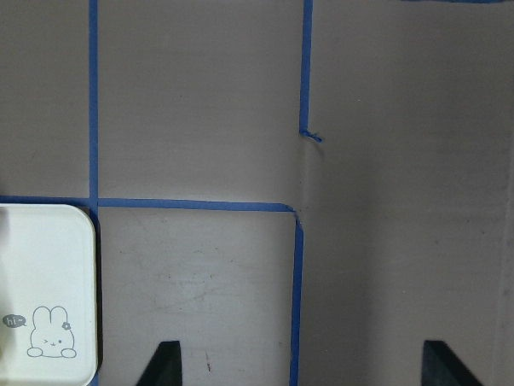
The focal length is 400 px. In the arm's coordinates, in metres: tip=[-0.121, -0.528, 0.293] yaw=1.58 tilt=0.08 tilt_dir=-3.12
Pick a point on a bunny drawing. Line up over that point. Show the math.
Bunny drawing: pixel (52, 336)
Spot straight below the gripper: (288, 247)
Offset right in the picture ≈ -0.286 m
Offset up in the picture ≈ -0.102 m
Picture right, in the arm's axes = (cos(yaw), sin(yaw)) = (cos(1.58), sin(1.58)) = (-0.009, 1.000)
Picture up, in the arm's axes = (-sin(yaw), cos(yaw)) = (-1.000, -0.009)
Move = offset right · picture right + offset up · picture up = -0.286 · (-0.009, 1.000) + (-0.102) · (-1.000, -0.009) = (0.105, -0.285) m
Goal = tip + move = (-0.121, -0.528) + (0.105, -0.285) = (-0.016, -0.813) m
Length of the move = √(0.105² + (-0.285)²) = 0.304 m
Lined up before the move (within 0.02 m)? 0.304 ≥ 0.02, so no
